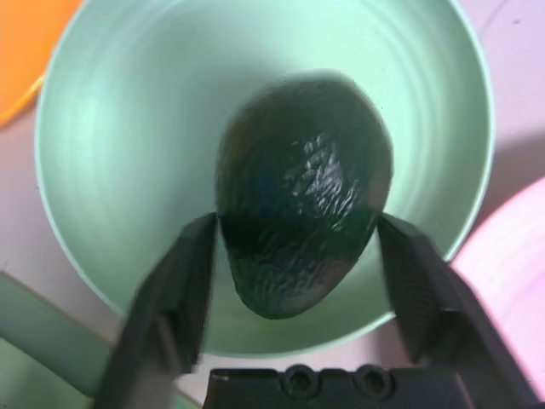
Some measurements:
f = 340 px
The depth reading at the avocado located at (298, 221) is 107 mm.
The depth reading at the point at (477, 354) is 77 mm.
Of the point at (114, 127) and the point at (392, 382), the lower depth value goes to the point at (392, 382).
